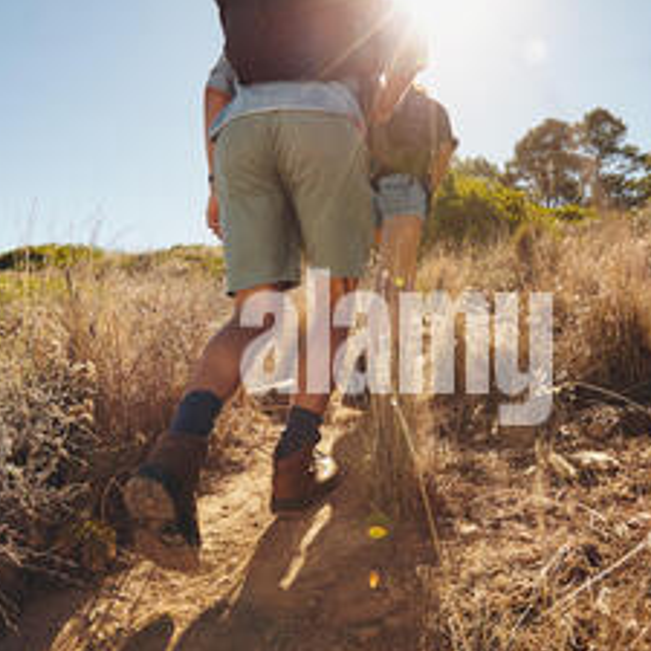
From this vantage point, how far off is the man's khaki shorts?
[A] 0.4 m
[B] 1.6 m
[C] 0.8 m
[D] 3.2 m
[B]
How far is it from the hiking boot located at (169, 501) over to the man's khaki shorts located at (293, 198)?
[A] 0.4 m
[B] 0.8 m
[B]
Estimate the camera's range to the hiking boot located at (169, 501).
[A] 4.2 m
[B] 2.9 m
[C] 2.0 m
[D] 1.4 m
[D]
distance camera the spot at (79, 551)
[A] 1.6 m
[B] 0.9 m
[A]
